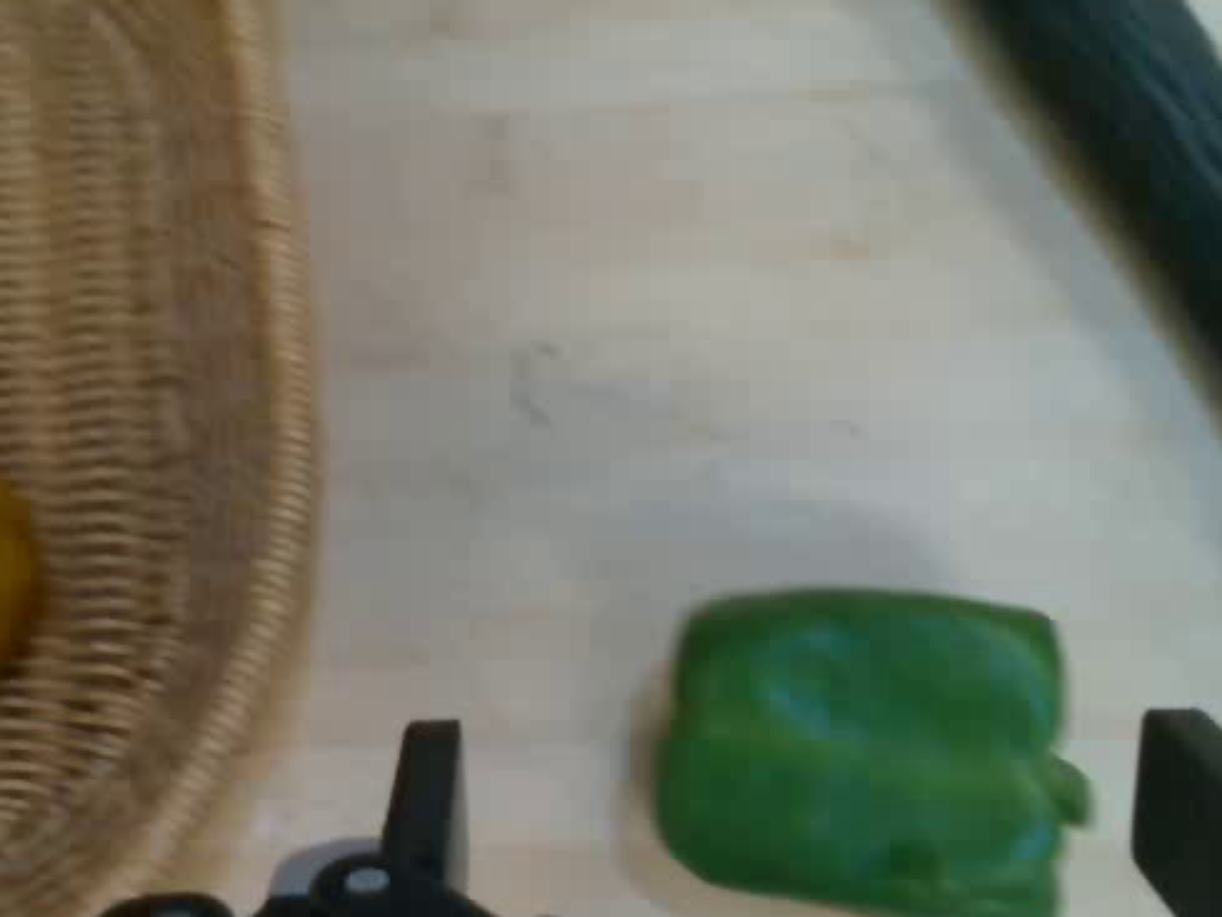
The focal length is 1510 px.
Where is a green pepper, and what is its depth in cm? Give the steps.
Pixel: (870, 760)
Edge pixels: (668, 716), (1087, 786)
Apparent span = √((1087 - 668)² + (786 - 716)²) = 425 px
True span ≈ 8.4 cm
Distance from the camera = focal length × true span / apparent span = 1510 × 8.4 / 425 = 29.8 cm
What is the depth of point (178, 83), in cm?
41.1
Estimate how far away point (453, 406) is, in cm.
37.3
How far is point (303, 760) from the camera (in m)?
0.348
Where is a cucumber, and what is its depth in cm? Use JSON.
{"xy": [1160, 128], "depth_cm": 35.1}
